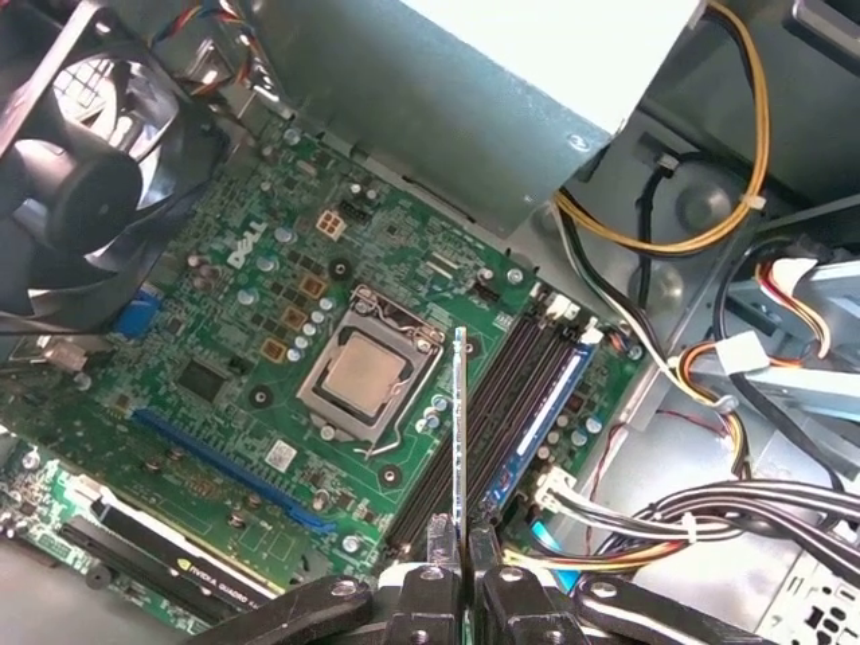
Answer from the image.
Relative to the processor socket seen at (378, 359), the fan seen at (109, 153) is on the left in the image.
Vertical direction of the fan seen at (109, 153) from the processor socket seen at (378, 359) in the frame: up
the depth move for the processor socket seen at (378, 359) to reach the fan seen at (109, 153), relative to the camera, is closer
